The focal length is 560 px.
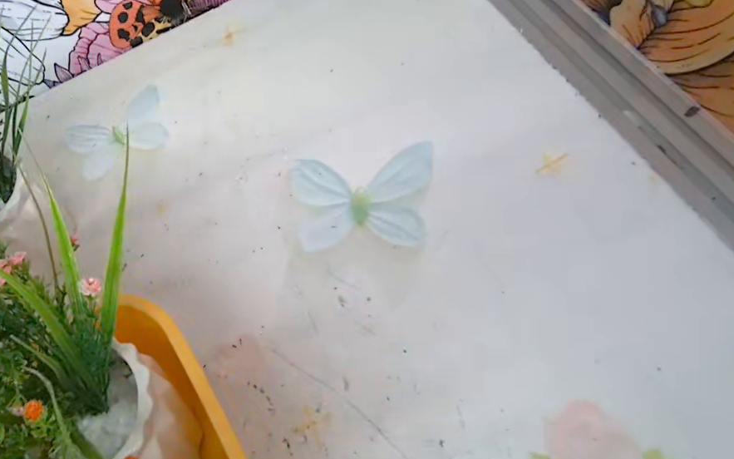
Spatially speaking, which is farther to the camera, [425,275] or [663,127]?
[663,127]

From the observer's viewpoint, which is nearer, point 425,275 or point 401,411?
point 401,411

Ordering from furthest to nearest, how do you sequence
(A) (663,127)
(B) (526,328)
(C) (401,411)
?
1. (A) (663,127)
2. (B) (526,328)
3. (C) (401,411)

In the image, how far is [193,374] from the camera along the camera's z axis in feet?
0.91

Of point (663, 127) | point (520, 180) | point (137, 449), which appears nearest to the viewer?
point (137, 449)

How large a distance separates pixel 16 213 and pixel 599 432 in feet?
1.25

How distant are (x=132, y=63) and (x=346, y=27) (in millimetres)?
211

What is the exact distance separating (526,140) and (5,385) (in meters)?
0.37

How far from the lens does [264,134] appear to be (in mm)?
467

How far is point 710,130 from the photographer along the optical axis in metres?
0.48

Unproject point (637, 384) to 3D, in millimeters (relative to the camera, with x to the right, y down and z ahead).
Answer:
(132, 77, 353)

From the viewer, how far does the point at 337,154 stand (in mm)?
450

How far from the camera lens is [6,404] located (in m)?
0.21

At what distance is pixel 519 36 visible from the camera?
50.1 centimetres

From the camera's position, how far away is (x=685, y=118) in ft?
1.57

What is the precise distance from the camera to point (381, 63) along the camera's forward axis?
1.631 ft

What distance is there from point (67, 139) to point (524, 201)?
38.9 cm

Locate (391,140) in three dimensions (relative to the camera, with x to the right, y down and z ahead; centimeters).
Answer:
(1.2, -6.2, 45.3)

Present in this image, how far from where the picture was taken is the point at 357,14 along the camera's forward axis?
534 millimetres

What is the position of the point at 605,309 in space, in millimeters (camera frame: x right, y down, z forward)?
(124, 43, 376)

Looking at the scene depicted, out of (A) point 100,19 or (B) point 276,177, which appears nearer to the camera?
(B) point 276,177

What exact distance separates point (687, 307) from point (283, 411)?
0.23m

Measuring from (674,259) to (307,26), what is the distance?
0.32 meters
